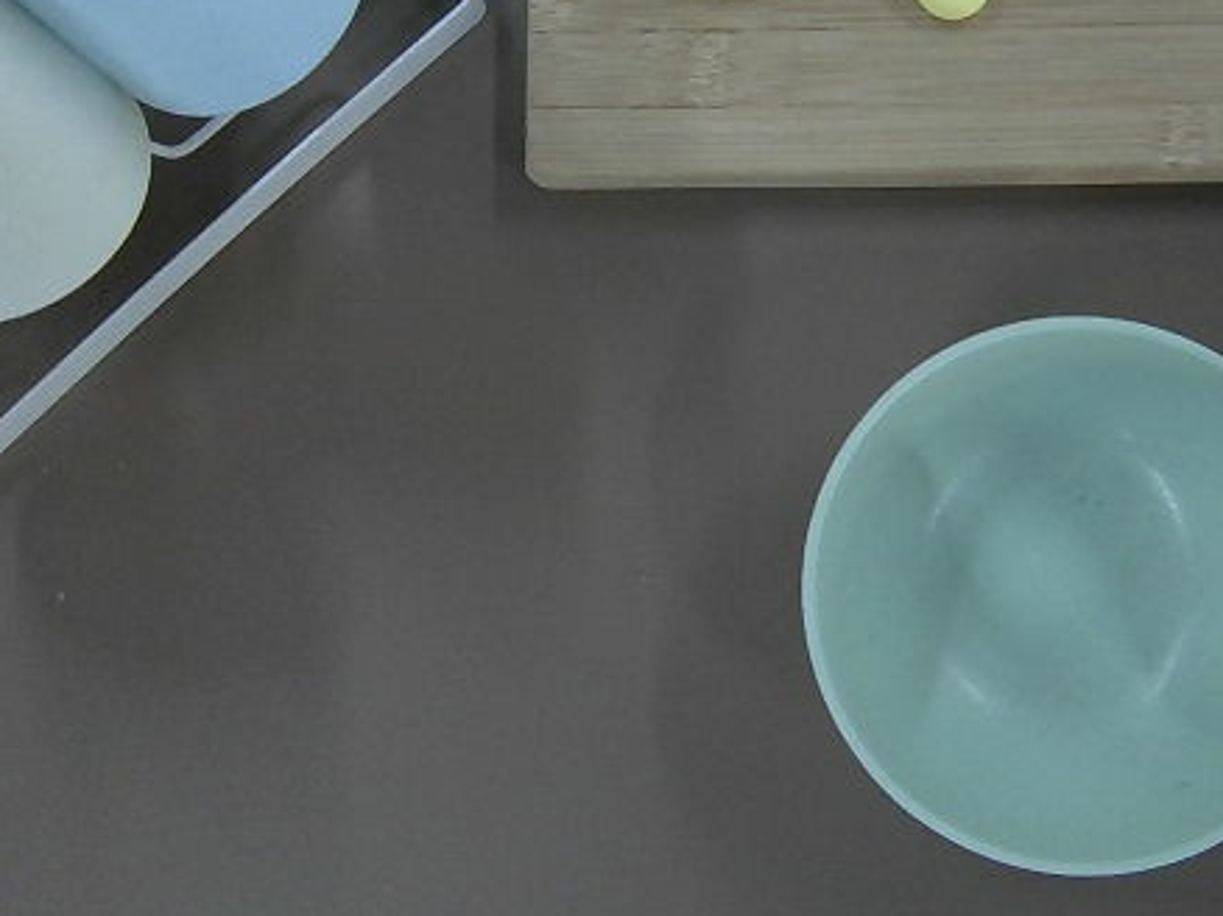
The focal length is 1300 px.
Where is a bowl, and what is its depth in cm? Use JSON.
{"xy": [1087, 573], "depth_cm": 37.3}
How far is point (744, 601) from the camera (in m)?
0.381
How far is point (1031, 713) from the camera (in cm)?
36.7
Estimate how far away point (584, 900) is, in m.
0.378
